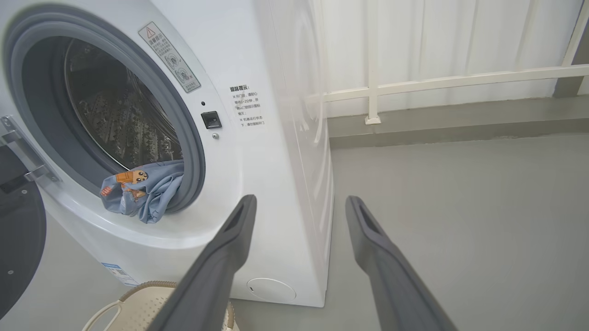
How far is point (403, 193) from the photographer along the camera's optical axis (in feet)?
2.36

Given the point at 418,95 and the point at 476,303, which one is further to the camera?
the point at 418,95

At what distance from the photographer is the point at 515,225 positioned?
542 millimetres

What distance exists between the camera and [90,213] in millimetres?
447

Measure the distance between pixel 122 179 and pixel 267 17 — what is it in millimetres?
338

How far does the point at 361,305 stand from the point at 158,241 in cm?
44.4

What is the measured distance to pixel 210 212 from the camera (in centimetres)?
38.3

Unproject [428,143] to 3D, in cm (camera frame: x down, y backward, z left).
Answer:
(-9.4, -89.8, -54.0)

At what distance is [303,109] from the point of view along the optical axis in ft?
1.08

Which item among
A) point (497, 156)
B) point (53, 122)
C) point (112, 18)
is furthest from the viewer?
point (497, 156)

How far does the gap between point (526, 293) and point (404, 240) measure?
24.8 centimetres

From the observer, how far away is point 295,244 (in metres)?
0.35

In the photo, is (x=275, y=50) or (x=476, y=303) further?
(x=476, y=303)

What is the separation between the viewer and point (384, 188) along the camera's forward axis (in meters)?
0.76

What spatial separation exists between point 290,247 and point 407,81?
0.85 meters

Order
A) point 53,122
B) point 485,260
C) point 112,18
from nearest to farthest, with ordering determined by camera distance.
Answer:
point 112,18 < point 53,122 < point 485,260

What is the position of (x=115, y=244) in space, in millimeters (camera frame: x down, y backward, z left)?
(171, -474, 392)

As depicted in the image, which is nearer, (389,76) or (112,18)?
(112,18)

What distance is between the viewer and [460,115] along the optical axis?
900mm

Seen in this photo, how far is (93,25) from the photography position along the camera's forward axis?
0.775 feet

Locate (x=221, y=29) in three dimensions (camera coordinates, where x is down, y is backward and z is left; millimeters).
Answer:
(-127, -203, 68)

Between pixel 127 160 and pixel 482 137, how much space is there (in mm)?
1161

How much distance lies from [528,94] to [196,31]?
1283mm
